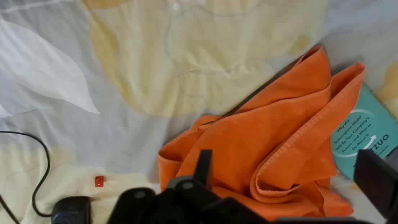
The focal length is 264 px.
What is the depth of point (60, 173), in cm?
51.5
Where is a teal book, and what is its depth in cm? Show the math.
Pixel: (367, 133)
Opposite edges: (333, 157), (386, 110)
Apparent size = √((386 - 333)² + (157 - 110)²) = 71 px
Actual size ≈ 14.5 cm
Depth = focal length × actual size / apparent size = 264 × 14.5 / 71 = 53.9 cm
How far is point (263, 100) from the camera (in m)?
0.48
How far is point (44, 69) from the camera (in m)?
0.43
